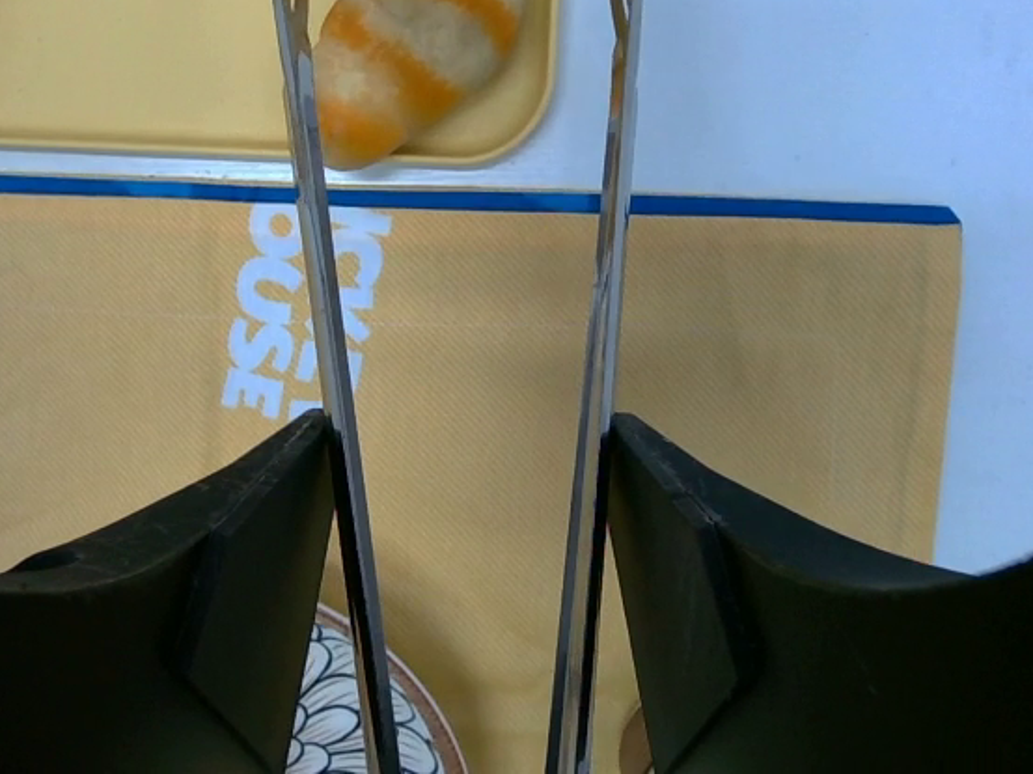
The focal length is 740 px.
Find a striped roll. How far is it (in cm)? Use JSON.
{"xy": [437, 0], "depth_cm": 23.8}
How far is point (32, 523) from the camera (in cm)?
29.8
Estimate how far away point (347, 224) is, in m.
0.284
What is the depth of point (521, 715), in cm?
30.1
